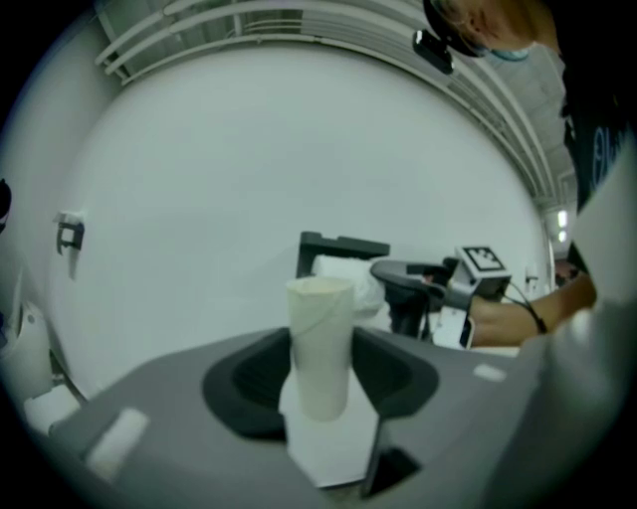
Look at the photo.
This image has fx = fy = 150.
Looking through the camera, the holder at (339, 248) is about 24.5 centimetres away.
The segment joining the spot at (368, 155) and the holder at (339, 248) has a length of 34.4 centimetres.
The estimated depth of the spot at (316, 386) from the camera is 8.3 centimetres.
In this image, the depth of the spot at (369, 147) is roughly 40.0 centimetres.
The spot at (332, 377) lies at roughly 8.2 centimetres from the camera.
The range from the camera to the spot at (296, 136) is 36.7 centimetres.
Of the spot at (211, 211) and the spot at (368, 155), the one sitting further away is the spot at (368, 155).
